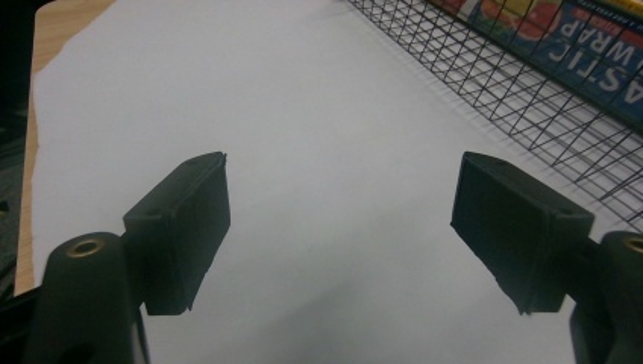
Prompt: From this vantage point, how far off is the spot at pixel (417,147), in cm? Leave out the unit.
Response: 18.2

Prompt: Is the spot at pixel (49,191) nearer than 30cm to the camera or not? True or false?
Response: true

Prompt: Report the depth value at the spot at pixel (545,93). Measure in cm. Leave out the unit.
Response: 21.0

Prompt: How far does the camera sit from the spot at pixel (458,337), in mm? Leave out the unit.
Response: 121

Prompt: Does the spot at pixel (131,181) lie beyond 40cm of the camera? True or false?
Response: false

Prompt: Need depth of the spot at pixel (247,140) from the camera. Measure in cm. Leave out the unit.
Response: 18.8

